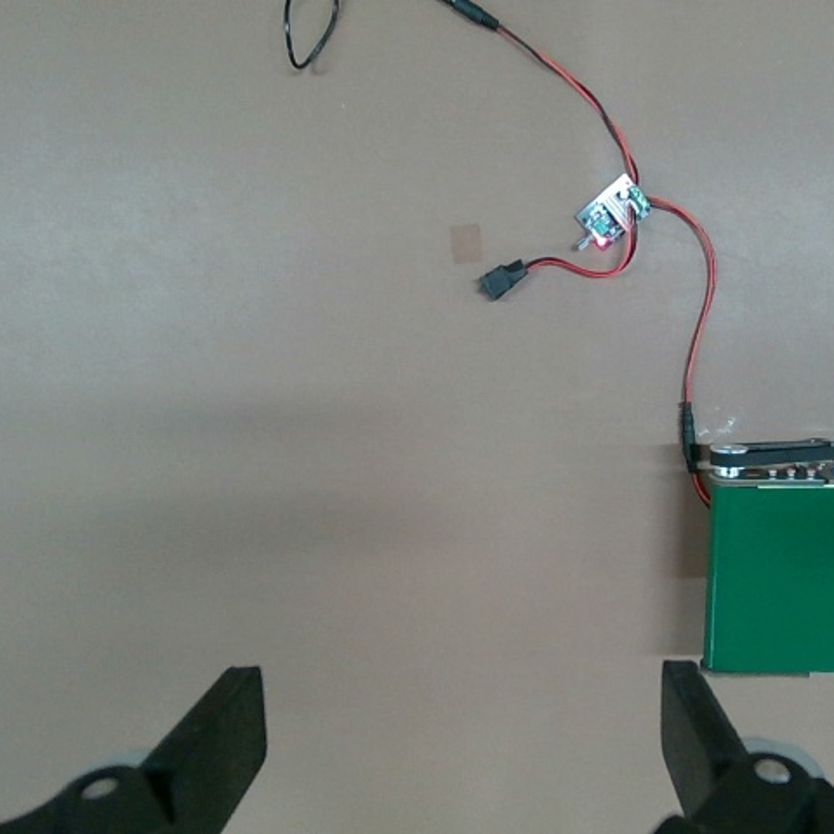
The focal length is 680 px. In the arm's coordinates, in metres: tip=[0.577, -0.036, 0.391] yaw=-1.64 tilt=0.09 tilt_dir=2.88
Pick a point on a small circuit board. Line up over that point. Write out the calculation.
Small circuit board: pixel (621, 204)
Going straight down, the gripper lands at: (504, 415)
Gap right in the image ≈ 0.094 m
Gap up in the image ≈ 0.166 m
Image right, in the arm's axes = (cos(yaw), sin(yaw)) = (cos(-1.64), sin(-1.64)) = (-0.069, -0.998)
Image up, in the arm's axes = (-sin(yaw), cos(yaw)) = (0.998, -0.069)
Move = gap right * image right + gap up * image up = 0.094 * (-0.069, -0.998) + 0.166 * (0.998, -0.069) = (0.159, -0.105) m
New position = tip + move = (0.577, -0.036) + (0.159, -0.105) = (0.736, -0.141) m
Distance to move = sqrt(0.159^2 + (-0.105)^2) = 0.191 m
Already lined up (within 0.02 m)? 0.191 >= 0.02, so no
